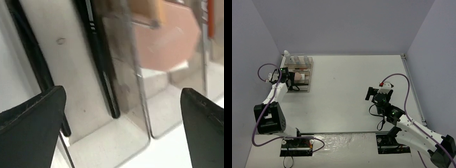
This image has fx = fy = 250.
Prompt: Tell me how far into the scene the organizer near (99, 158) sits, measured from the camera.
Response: 24.8 cm

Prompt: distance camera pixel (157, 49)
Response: 21.4 cm

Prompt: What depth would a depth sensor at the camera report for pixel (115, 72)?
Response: 24.3 cm

